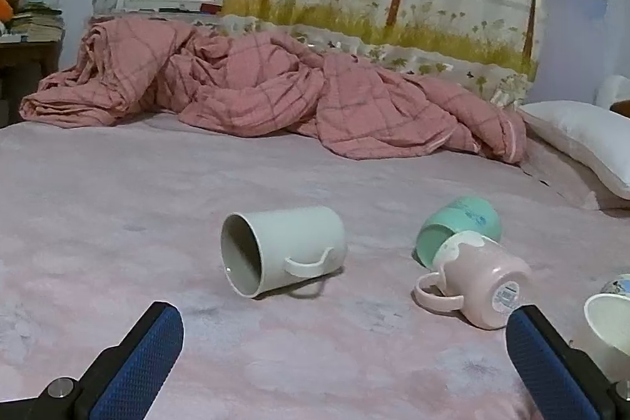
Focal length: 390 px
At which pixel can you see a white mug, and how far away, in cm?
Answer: x=281, y=250, 33 cm
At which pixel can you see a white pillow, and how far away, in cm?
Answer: x=613, y=146, 82 cm
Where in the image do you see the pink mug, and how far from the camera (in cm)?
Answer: x=475, y=284, 34 cm
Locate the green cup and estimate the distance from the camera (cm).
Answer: x=460, y=225, 43 cm
